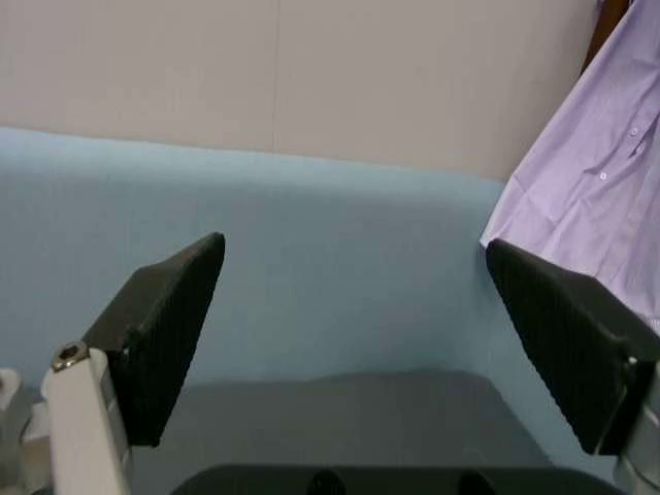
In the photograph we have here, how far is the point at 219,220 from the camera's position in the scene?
63.0 centimetres

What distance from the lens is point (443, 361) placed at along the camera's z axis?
2.842 feet

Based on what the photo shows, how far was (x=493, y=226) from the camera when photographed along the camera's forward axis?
0.77 metres

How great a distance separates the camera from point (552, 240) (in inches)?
30.36

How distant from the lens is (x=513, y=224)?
0.80 meters

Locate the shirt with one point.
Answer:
(598, 197)

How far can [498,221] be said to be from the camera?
77.1 cm

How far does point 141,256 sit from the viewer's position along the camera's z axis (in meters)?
0.63
